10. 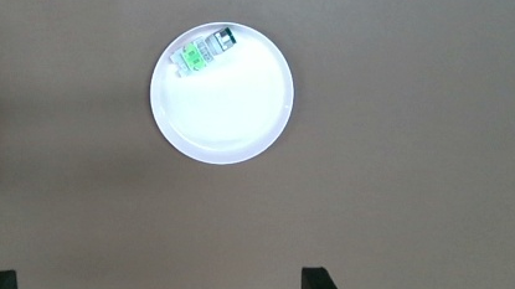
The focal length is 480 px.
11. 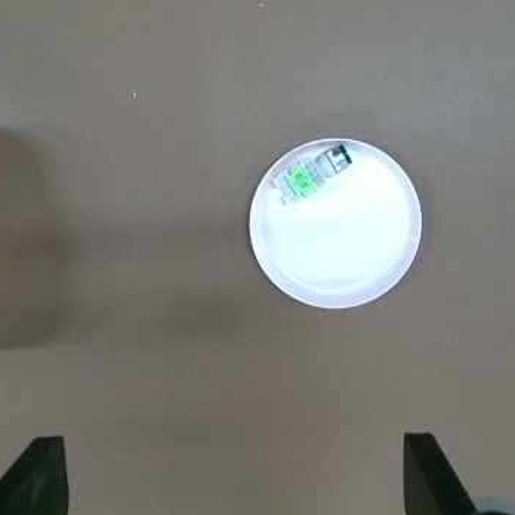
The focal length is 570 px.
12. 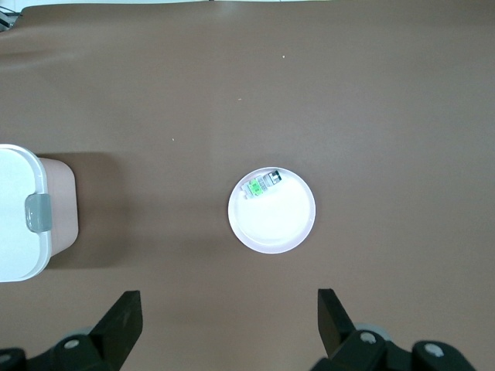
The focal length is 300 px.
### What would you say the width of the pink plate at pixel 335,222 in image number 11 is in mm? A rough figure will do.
I'd put it at 187 millimeters.

